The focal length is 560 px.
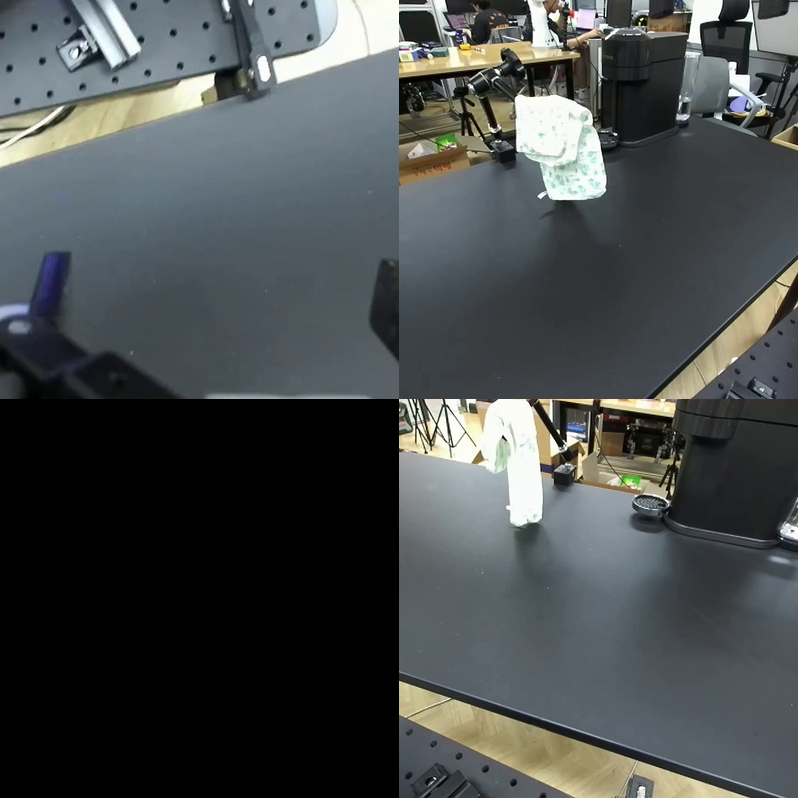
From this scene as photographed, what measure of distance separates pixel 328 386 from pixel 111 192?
0.29m

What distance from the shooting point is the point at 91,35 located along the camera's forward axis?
505 mm

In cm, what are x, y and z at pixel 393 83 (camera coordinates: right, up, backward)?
(17.8, 10.7, -55.8)

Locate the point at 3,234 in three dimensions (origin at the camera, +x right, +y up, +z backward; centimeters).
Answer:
(-18.4, -3.3, -50.9)

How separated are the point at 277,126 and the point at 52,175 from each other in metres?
0.21

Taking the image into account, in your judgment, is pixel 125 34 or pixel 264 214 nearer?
pixel 125 34

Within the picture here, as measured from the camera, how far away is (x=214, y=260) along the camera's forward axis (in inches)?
21.57

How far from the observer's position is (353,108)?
21.83 inches

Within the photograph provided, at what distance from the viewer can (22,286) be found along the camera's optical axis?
517 mm

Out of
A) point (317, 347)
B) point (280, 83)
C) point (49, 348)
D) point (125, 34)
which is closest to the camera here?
point (49, 348)

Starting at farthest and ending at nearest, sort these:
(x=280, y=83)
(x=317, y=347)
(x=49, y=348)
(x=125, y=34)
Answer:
(x=317, y=347), (x=280, y=83), (x=125, y=34), (x=49, y=348)

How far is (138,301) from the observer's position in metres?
0.54

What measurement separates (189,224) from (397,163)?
8.07 inches

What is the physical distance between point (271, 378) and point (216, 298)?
10.2 cm

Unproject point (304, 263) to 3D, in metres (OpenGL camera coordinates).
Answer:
(0.099, -0.062, -0.564)

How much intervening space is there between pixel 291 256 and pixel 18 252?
262 mm

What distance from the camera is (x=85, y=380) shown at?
8.9cm

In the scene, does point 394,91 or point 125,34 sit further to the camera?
point 394,91

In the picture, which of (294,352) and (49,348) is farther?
(294,352)

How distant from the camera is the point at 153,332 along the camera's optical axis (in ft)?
1.79

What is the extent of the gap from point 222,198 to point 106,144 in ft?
0.40

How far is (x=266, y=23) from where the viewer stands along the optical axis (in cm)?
53.9

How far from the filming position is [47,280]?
0.14 metres
